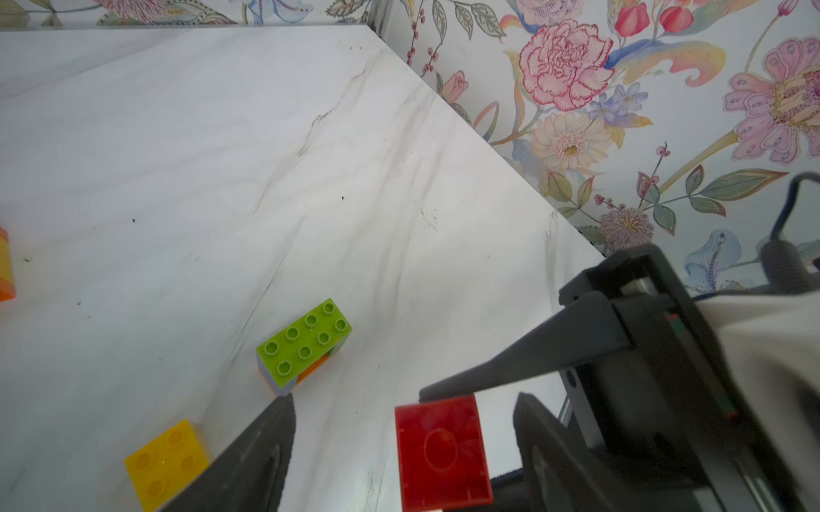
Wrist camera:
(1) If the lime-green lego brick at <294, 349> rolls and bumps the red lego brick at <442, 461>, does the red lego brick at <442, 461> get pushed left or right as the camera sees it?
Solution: right
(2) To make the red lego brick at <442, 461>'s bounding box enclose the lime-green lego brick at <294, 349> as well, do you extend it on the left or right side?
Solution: left
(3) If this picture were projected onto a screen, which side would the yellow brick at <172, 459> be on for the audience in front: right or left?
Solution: left
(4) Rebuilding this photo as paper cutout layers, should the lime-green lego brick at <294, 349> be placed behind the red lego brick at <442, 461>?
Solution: yes
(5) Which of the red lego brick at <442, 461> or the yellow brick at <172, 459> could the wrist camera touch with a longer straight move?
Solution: the yellow brick
